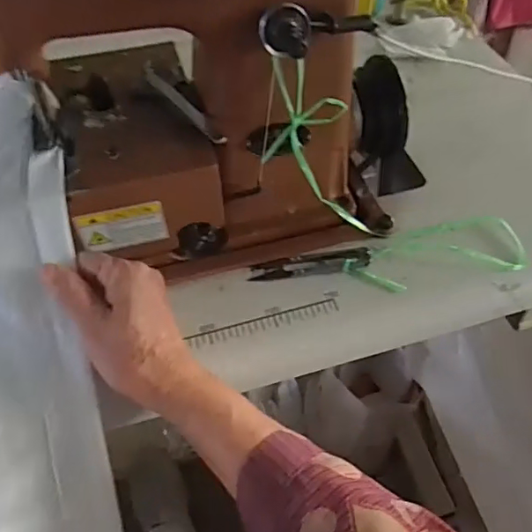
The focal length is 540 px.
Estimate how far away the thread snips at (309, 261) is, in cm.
45.7
